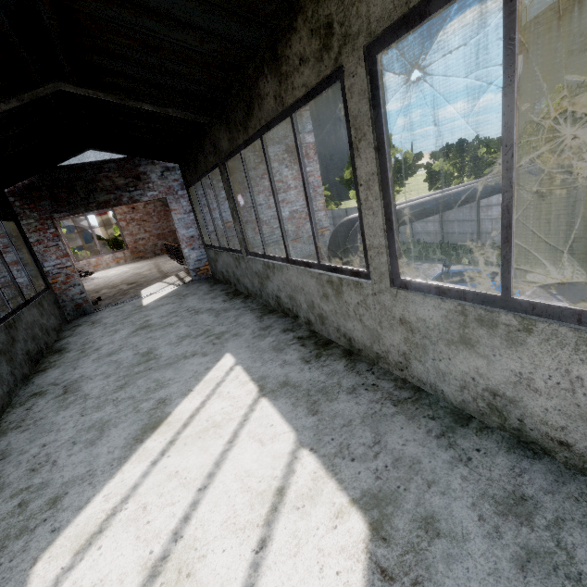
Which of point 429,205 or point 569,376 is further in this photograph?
point 429,205

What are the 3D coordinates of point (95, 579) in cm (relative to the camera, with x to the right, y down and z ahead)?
(-101, 145, 151)

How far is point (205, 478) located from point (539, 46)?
97.4m

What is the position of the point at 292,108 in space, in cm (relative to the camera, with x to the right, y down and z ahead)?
(-1, -163, 261)

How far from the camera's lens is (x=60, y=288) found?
21.7 ft

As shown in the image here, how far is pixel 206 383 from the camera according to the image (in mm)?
3023

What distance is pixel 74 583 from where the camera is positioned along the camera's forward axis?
1505 mm

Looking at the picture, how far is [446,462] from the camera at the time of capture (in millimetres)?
1701

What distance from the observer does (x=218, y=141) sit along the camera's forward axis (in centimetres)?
438

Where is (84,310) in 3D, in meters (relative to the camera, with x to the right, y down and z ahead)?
(-4.88, 0.40, 6.91)

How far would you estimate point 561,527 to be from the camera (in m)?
1.31

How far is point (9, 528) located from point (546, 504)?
3100 mm

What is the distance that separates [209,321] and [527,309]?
4.13m

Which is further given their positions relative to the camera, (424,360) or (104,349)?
(104,349)

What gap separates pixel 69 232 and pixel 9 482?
97456 mm

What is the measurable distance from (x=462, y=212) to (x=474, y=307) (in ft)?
79.3

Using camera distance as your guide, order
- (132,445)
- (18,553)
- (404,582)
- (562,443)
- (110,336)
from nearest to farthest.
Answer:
(404,582)
(562,443)
(18,553)
(132,445)
(110,336)

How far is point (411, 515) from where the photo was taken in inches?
58.3

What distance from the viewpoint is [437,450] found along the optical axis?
178 cm

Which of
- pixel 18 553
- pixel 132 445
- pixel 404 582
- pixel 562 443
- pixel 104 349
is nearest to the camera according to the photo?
pixel 404 582

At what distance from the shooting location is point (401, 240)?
91.7 feet

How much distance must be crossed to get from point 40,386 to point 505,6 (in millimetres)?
5389

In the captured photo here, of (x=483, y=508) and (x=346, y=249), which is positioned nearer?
(x=483, y=508)
